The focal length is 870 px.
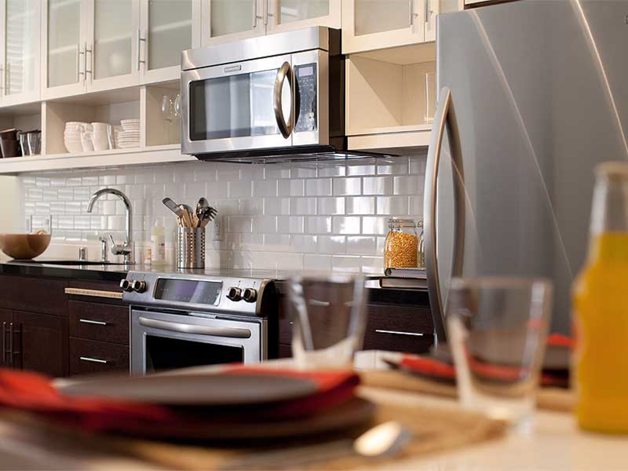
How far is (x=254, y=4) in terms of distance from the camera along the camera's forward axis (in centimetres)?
365

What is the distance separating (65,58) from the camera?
4.65 m

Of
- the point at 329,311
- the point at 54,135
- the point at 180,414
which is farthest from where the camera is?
the point at 54,135

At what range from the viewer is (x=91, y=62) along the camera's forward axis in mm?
4441

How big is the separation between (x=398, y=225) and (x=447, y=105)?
900 millimetres

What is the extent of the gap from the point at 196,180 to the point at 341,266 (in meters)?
1.04

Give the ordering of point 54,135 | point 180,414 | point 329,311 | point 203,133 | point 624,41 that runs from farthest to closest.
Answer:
point 54,135 → point 203,133 → point 624,41 → point 329,311 → point 180,414

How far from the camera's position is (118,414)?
27.0 inches

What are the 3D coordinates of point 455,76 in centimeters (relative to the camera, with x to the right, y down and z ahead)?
(42, -47, 258)

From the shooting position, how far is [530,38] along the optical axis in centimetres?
242

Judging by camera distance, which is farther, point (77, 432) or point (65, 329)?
point (65, 329)

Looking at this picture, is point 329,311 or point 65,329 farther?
point 65,329

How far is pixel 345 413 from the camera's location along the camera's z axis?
731mm

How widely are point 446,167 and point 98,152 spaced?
7.66 feet

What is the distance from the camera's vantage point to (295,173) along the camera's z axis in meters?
3.97

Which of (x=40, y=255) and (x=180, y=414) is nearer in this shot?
(x=180, y=414)

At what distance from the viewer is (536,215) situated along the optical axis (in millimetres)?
2400

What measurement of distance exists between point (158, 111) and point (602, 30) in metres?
2.45

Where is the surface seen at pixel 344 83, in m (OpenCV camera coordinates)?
(0.12, -0.59, 3.37)

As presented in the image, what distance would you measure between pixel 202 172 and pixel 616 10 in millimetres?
2518

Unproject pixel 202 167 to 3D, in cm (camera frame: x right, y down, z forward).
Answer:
(-56, -34, 438)

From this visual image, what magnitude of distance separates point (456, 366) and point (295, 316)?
0.63ft

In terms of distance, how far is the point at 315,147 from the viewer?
330 cm
